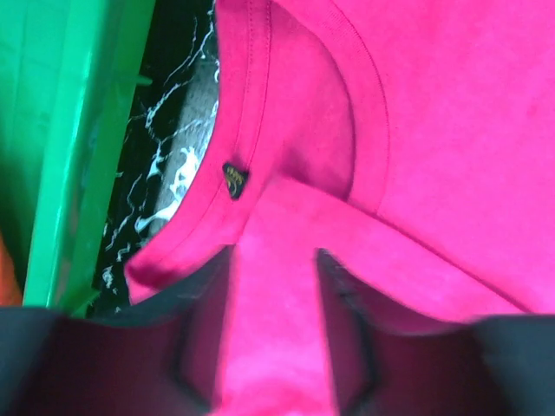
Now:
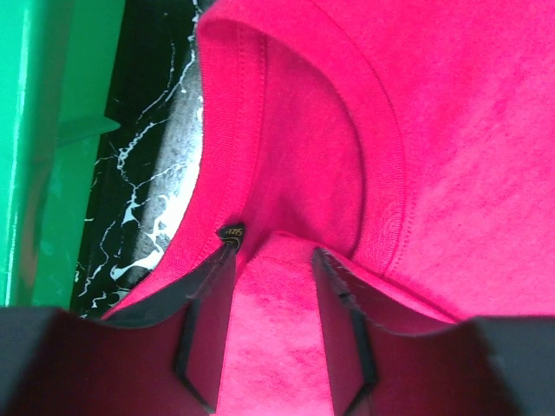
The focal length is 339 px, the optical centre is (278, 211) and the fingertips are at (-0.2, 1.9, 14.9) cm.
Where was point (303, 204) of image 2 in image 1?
[303, 152]
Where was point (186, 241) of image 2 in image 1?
[203, 188]
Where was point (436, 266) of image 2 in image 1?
[420, 206]
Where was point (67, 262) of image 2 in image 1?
[97, 215]
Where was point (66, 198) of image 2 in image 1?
[101, 154]
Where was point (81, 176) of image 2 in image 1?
[114, 134]
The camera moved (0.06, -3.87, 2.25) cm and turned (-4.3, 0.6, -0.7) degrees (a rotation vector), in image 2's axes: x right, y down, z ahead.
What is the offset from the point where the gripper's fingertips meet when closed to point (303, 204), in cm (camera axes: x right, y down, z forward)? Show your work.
Same point in image 1: (303, 152)
Lens distortion: small
With the camera's turn undone = (303, 152) rotated by (4.3, -0.6, 0.7) degrees = (301, 126)
Parallax in y = 126 - 204 = -78 px
Pixels from centre = 126 - 211 = -85 px
Depth = (focal length * move down - pixels from centre * move ahead) / parallax = (339 * (-3.87) - (-85) * 2.25) / (-78) = (-1311.93 - (-191.25)) / (-78) = -1120.68 / (-78) = 14.4 cm
Right of the camera = (x - centre x) * depth / focal length = (303 - 278) * 14.4 / 339 = 1.1 cm
Down from the camera = (y - centre y) * depth / focal length = (204 - 211) * 14.4 / 339 = -0.3 cm
Offset = (right, down, depth) - fingertips = (1.1, -0.3, 14.4) - (-0.2, 1.9, 14.9) = (1.3, -2.2, -0.5) cm
Between the fingers? no
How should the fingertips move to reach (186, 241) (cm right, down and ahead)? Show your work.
Same point in image 1: (203, 188)
Lens distortion: small
With the camera's turn undone = (203, 188) rotated by (4.3, -0.6, 0.7) degrees = (199, 161)
Parallax in y = 161 - 241 = -80 px
Pixels from centre = 161 - 211 = -50 px
Depth = (focal length * move down - pixels from centre * move ahead) / parallax = (339 * (-3.87) - (-50) * 2.25) / (-80) = (-1311.93 - (-112.5)) / (-80) = -1199.43 / (-80) = 15.0 cm
Right of the camera = (x - centre x) * depth / focal length = (186 - 278) * 15.0 / 339 = -4.1 cm
Down from the camera = (y - centre y) * depth / focal length = (241 - 211) * 15.0 / 339 = 1.3 cm
Offset = (right, down, depth) - fingertips = (-4.1, 1.3, 15.0) - (-0.2, 1.9, 14.9) = (-3.9, -0.6, 0.1) cm
Between the fingers? maybe
